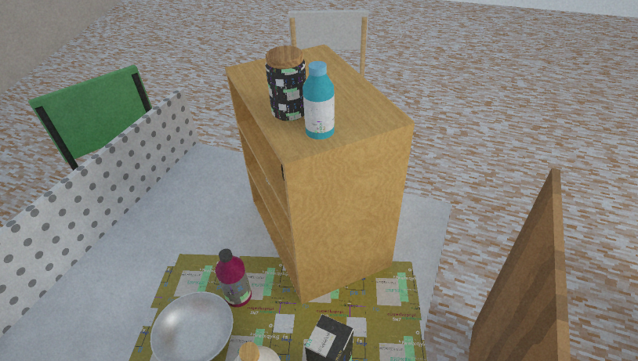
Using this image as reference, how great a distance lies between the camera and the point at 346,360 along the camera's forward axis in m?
0.773

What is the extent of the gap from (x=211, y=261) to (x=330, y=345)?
51.0 centimetres

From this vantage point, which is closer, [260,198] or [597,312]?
[260,198]

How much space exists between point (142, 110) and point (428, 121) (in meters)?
1.848

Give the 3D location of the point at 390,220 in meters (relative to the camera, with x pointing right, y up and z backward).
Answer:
(0.170, -0.095, -0.930)

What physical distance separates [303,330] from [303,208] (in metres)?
0.356

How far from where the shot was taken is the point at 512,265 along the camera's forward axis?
120.9 centimetres

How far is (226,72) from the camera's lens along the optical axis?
0.946 m

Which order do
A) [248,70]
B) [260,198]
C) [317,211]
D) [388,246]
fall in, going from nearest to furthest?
[317,211], [248,70], [388,246], [260,198]

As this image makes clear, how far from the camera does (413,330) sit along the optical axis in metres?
0.939

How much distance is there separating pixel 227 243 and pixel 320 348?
0.529 m

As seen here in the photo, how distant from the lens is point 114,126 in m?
1.723

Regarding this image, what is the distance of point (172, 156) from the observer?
55.13 inches

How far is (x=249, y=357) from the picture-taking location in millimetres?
594

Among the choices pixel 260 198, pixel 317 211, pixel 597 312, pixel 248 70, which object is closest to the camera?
pixel 317 211

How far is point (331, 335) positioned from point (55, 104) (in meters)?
1.450

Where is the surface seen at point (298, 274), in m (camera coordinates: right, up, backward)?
(-0.048, -0.219, -0.906)

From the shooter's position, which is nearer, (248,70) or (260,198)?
(248,70)

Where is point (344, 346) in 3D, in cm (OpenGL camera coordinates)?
(4.7, -30.5, -71.6)

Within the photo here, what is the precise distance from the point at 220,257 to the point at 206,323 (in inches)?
7.86

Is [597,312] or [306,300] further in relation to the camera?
[597,312]

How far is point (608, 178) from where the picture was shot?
226.9cm

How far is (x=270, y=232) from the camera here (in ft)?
3.801
